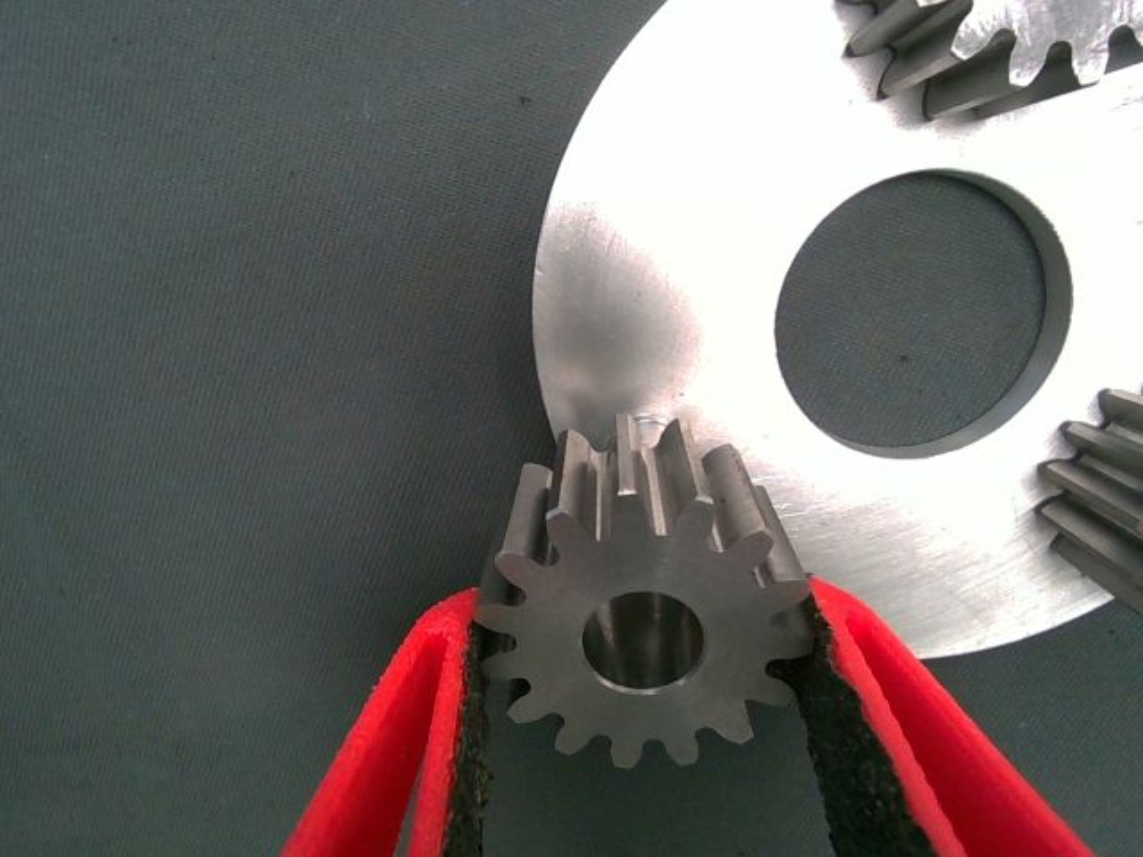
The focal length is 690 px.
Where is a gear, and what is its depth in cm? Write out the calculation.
Location: (633, 625)
Opposite edges: (504, 544), (802, 653)
Size in pixels = sqrt((802 - 504)^2 + (653 - 544)^2) = 317 px
Physical size ≈ 3.9 cm
Distance from the camera = focal length * physical size / size in pixels = 690 * 3.9 / 317 = 8.5 cm
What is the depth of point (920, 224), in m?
0.125
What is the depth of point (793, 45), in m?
0.111
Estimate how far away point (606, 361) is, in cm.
12.8
